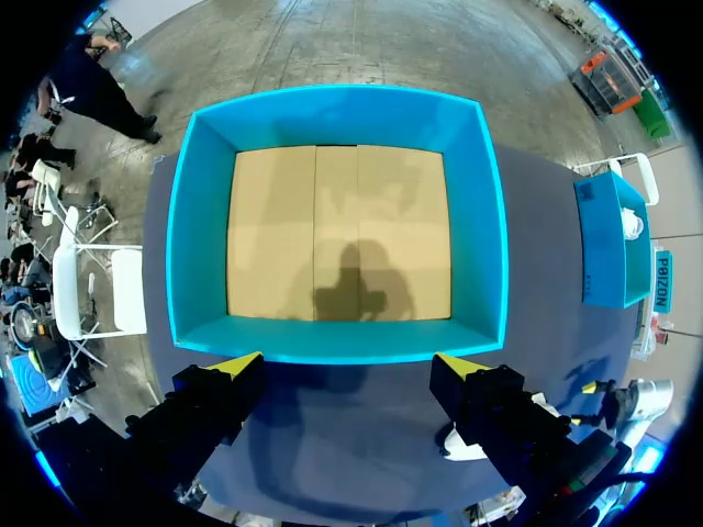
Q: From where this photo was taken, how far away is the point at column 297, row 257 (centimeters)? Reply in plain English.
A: The distance from the camera to the point at column 297, row 257 is 33.8 cm.
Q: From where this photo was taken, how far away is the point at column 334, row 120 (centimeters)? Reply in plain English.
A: The distance from the camera to the point at column 334, row 120 is 27.1 cm.
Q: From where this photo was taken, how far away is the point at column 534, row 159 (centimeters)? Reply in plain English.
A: The distance from the camera to the point at column 534, row 159 is 34.6 cm.
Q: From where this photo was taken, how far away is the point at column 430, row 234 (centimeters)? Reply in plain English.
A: The distance from the camera to the point at column 430, row 234 is 34.0 cm.
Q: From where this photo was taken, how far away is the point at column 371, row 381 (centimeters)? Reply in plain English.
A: The distance from the camera to the point at column 371, row 381 is 34.4 cm.
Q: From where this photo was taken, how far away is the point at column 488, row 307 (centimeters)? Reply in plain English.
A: The distance from the camera to the point at column 488, row 307 is 23.2 cm.
